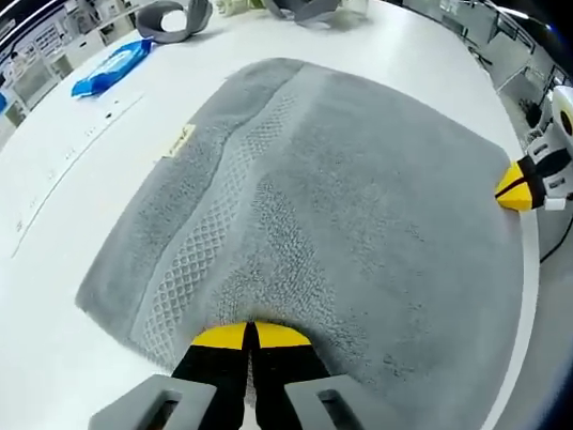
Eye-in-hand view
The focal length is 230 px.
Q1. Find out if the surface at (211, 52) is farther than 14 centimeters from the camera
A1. Yes

